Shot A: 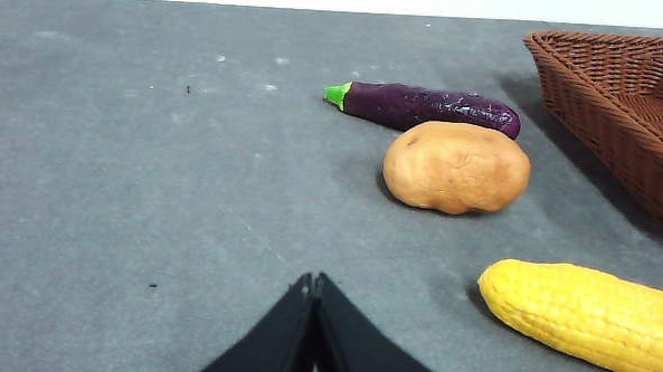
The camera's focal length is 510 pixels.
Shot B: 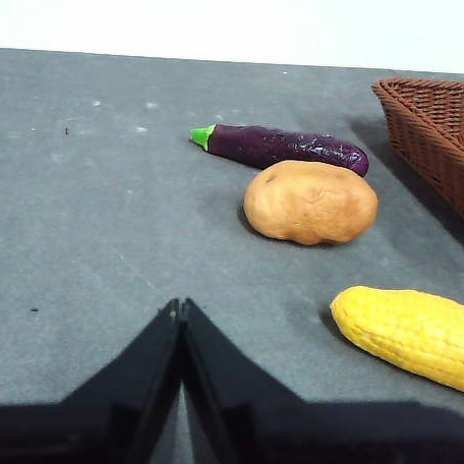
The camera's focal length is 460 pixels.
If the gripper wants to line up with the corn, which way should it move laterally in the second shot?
right

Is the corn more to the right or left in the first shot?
right

